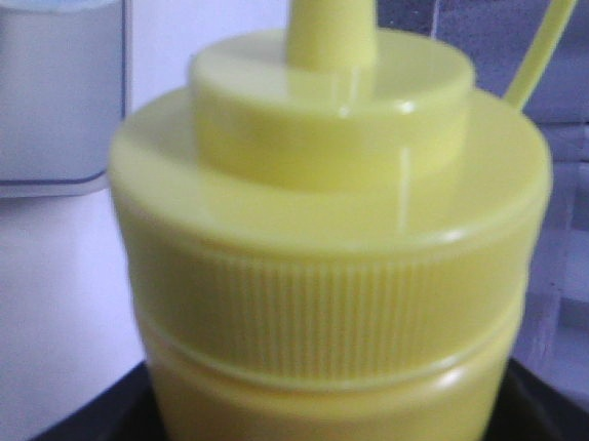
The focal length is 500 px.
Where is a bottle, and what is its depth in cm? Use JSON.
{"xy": [329, 202], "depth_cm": 5.8}
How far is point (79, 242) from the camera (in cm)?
23.0
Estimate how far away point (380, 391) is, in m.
0.06
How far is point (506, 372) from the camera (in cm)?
8.5
